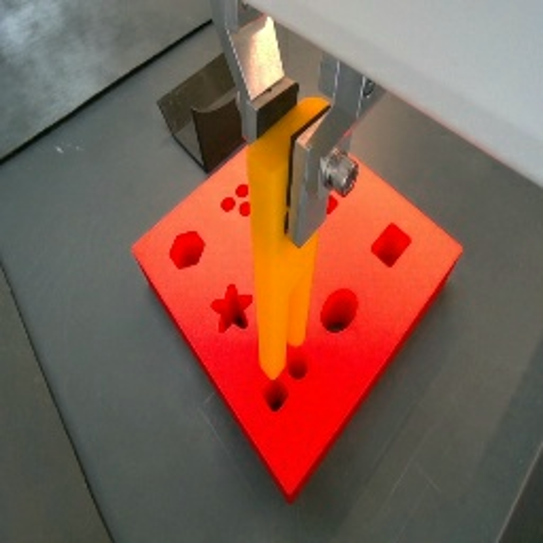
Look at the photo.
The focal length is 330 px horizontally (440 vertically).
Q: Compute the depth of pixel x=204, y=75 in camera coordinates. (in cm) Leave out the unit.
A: 48.0
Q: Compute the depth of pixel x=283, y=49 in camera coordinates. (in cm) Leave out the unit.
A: 55.1
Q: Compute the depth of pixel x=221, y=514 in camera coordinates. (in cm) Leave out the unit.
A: 27.4
